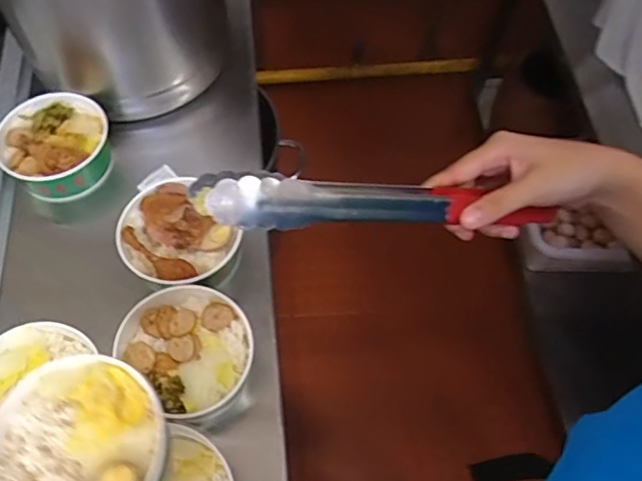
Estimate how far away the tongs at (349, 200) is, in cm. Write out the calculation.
Opposite edges: (202, 209), (556, 209)
Actual size ≈ 25.4 cm
Size in pixels = 556 − 202 = 354 px
Focal length ≈ 560 px
Distance = focal length × actual size / size in pixels = 560 × 25.4 / 354 = 40.2 cm
